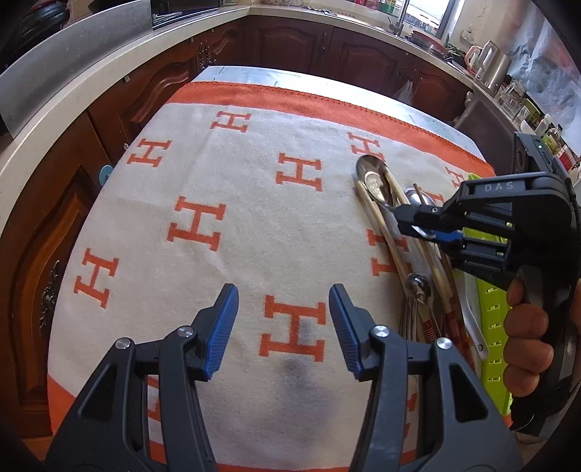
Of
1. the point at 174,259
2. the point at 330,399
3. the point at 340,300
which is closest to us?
the point at 340,300

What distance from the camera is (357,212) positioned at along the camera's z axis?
0.675 ft

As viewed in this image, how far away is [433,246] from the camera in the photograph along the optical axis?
0.180 m

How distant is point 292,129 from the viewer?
255 mm

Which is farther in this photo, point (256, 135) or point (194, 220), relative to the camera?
point (256, 135)

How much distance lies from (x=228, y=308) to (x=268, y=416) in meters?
0.093

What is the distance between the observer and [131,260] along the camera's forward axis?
0.153 metres

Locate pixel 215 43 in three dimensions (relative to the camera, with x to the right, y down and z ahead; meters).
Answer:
(-0.207, -0.553, 0.471)

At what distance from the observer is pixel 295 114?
275 mm

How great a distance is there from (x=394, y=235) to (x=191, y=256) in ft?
0.604

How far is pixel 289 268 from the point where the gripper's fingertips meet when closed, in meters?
0.040

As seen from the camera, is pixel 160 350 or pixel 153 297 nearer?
pixel 160 350

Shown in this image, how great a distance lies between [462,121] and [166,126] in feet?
3.963

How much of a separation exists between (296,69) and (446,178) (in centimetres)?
83.7

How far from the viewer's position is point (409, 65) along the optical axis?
0.666m

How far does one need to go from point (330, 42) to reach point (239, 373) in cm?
103.5

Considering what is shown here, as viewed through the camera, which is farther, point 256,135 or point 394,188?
point 256,135

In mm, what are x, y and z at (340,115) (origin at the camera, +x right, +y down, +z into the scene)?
(82, -166, 291)

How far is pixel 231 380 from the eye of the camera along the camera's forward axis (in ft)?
0.404

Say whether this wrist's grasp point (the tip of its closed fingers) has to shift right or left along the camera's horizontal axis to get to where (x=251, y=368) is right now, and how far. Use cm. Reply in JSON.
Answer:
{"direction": "left", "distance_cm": 2.2}

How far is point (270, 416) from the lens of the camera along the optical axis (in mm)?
113

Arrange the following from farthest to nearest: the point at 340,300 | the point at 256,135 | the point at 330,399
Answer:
1. the point at 256,135
2. the point at 330,399
3. the point at 340,300

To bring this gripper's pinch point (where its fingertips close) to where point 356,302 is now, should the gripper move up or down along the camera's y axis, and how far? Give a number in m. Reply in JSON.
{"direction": "down", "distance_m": 0.024}

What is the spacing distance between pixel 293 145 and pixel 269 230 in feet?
0.369

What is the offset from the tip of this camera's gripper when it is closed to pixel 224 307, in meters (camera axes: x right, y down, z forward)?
(-0.027, 0.001, -0.036)

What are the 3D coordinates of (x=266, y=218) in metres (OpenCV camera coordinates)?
(-0.015, -0.009, 0.189)

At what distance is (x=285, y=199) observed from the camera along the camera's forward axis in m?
0.201
